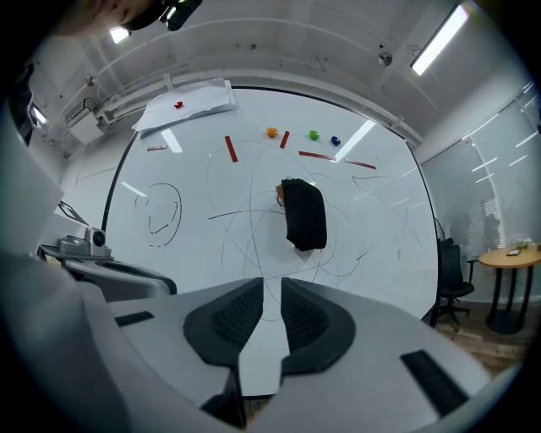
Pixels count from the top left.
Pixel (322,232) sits 19.5 cm from the camera.
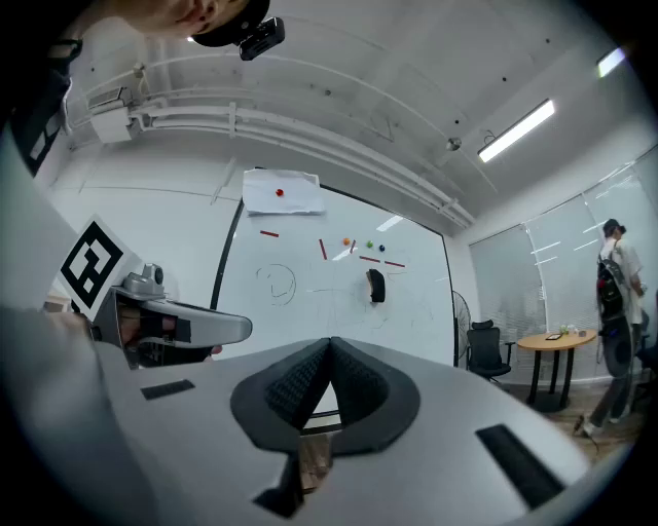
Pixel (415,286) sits 70.6 cm from the camera.
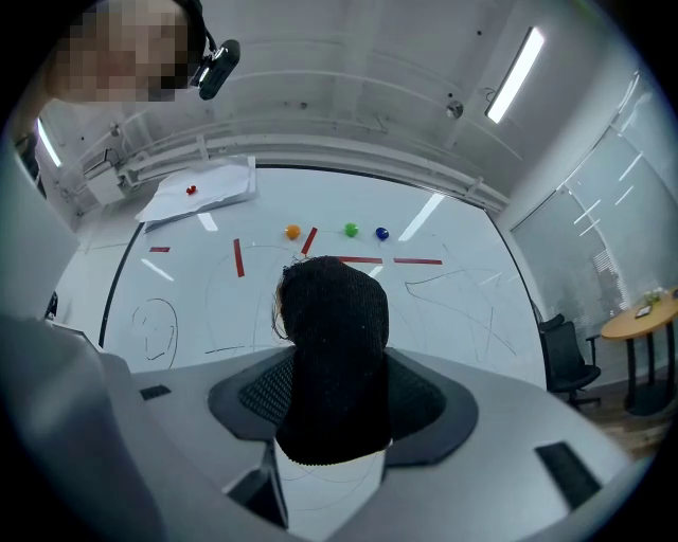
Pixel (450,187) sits 160.2 cm from the camera.
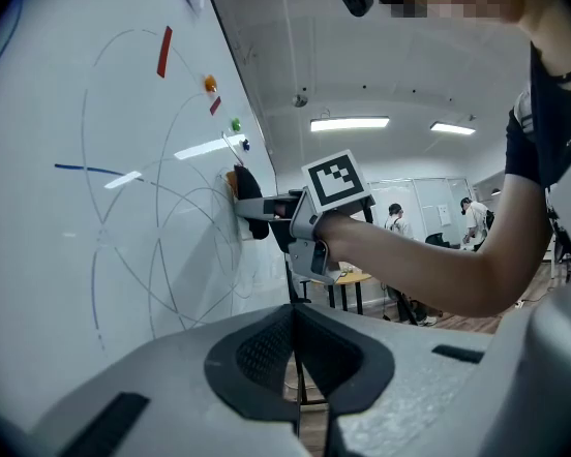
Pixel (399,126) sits 254.6 cm from the camera.
